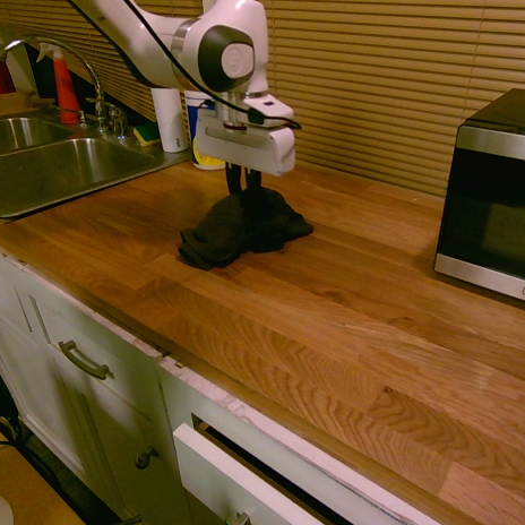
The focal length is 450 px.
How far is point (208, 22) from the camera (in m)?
0.573
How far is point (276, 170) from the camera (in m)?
0.707
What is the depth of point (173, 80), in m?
0.617
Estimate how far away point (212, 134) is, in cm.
76.8
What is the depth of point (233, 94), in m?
0.676
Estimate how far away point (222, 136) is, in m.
0.755
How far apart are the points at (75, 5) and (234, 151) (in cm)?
29.5
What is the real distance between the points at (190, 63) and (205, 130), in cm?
20.0
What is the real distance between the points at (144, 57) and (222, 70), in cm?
11.6
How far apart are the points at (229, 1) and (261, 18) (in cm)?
5.6
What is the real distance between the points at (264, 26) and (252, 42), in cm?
5.7
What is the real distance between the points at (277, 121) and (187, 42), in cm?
16.8
